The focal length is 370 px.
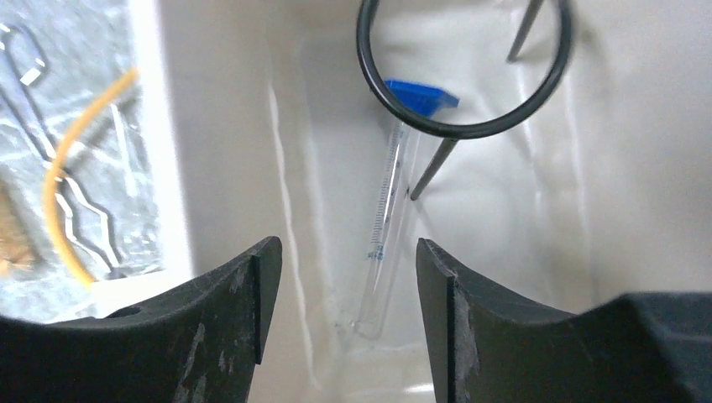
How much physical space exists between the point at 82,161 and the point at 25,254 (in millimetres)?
85

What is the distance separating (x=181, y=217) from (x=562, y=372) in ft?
0.403

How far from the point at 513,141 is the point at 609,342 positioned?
0.777 ft

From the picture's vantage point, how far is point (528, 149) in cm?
25.6

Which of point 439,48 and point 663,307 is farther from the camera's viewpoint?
point 439,48

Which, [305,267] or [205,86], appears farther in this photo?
[305,267]

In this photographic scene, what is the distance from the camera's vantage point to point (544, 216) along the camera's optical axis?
25.6 centimetres

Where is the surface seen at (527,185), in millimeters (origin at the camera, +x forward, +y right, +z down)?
(257, 117, -10)

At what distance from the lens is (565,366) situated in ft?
0.162

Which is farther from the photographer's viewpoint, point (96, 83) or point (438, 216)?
point (96, 83)

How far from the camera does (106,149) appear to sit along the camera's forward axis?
0.938ft

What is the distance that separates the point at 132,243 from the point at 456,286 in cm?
28.4

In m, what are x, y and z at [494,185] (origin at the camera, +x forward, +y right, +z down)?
(0.259, 0.094, -0.010)

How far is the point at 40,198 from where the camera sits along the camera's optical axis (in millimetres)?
291

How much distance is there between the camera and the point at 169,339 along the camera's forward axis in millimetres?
66

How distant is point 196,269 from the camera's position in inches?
5.07

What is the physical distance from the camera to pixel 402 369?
0.271 meters

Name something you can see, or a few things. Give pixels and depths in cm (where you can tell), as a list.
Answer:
- blue-capped tube [388, 197]: 26.5 cm
- black tripod ring [462, 132]
